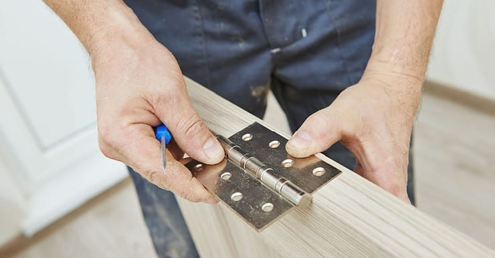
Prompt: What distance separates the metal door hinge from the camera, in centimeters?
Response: 52.4

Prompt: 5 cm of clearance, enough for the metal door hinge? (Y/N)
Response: N

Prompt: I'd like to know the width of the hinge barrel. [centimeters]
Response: 1.2

